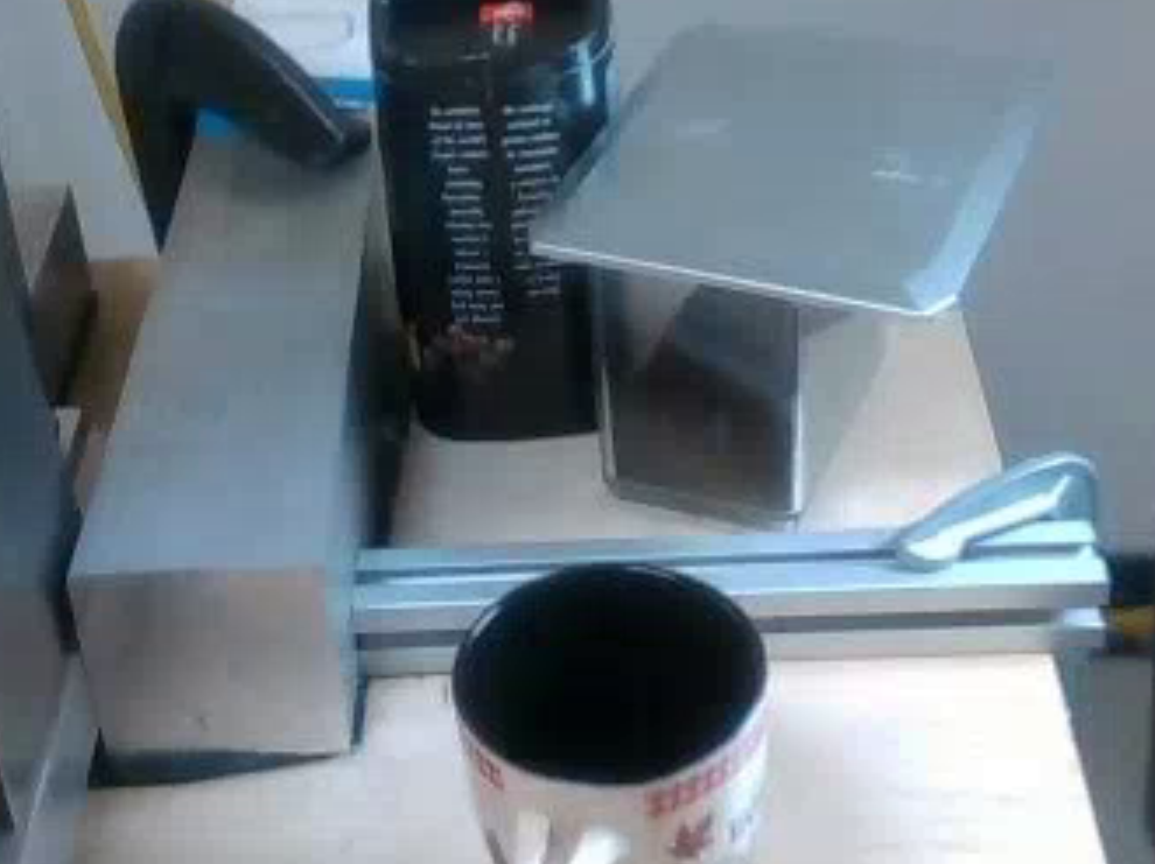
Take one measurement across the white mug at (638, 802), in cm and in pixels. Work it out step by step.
Real span ≈ 7.1 cm
Endpoints: (474, 802), (757, 802)
Apparent span = 757 − 474 = 283 px
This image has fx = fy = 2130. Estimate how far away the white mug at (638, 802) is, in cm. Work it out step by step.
Distance = focal length × real span / apparent span = 2130 × 7.1 / 283 = 53.4 cm
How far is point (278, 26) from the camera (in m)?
0.892
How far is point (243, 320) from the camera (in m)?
0.724
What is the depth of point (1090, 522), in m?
0.692
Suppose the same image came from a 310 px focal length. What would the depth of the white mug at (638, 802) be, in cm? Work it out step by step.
Distance = focal length × real span / apparent span = 310 × 7.1 / 283 = 7.8 cm
